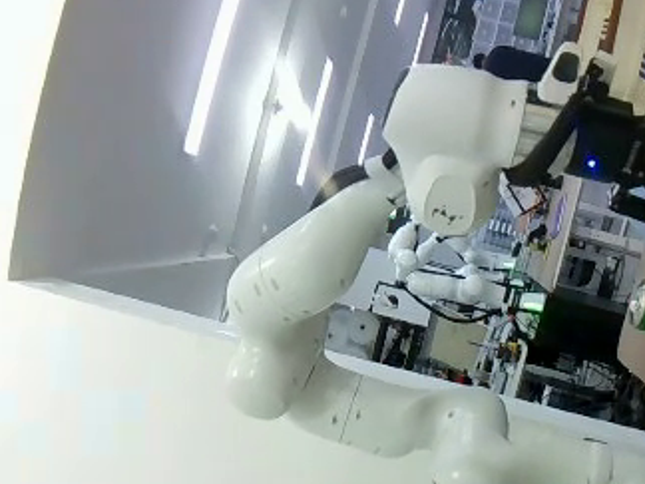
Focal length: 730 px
### Range to the spot at (634,30)?
[A] 0.4 metres
[B] 0.8 metres
B

### distance camera the spot at (4,389)
[A] 2.2 metres
[B] 4.8 metres
A

### The spot at (54,461): less than 3 metres from camera?
[A] Yes
[B] No
A

### the depth at the spot at (80,455)?
[A] 2.1 metres
[B] 1.3 metres
A

### is the camera less than 0.83 metres away from the spot at (170,367)
[A] No
[B] Yes
A

### How far off is the spot at (64,399) from whoever took this picture?
[A] 1.5 metres
[B] 0.7 metres
[C] 1.0 metres
[D] 2.1 metres
D

### The spot at (86,375) — depth?
[A] 1.1 metres
[B] 2.1 metres
B

